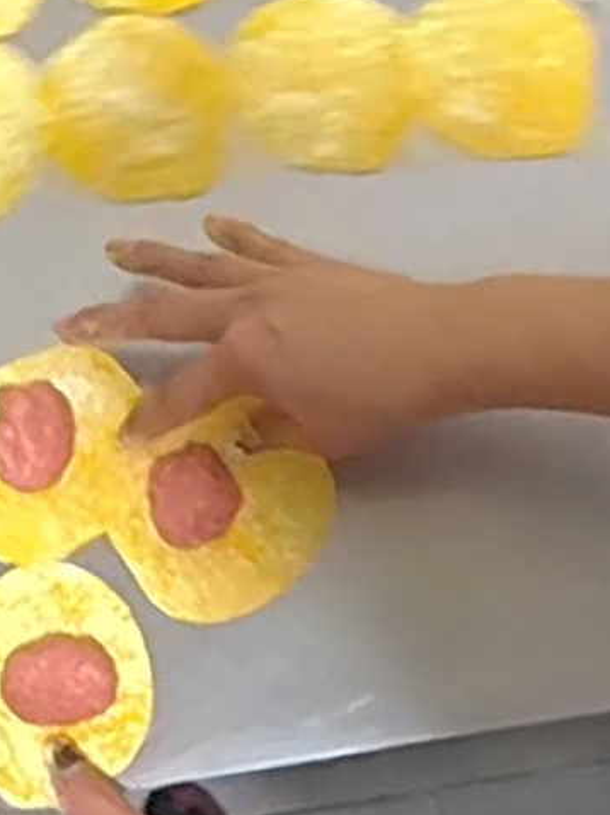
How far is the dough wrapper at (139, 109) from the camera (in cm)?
56.0
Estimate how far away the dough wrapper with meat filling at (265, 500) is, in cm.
51.0
